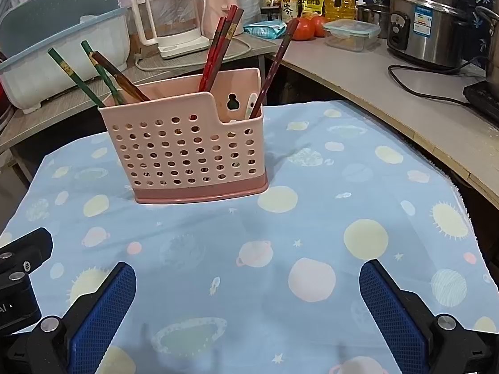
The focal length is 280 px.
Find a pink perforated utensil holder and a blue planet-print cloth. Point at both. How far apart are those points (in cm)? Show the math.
Pink perforated utensil holder: pixel (180, 147), depth: about 30.5 cm
Blue planet-print cloth: pixel (249, 354), depth: about 21.1 cm
Offset in the image plane: about 20.7 cm
Depth offset = 30.5 - 21.1 = 9.4 cm
Distance = sqrt(offset in the image plane^2 + depth offset^2) = sqrt(20.7^2 + 9.4^2) = 22.7 cm
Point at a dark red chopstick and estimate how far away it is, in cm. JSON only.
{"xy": [291, 26], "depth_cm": 27.5}
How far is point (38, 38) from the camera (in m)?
0.615
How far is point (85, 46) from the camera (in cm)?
26.8
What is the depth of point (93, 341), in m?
0.061
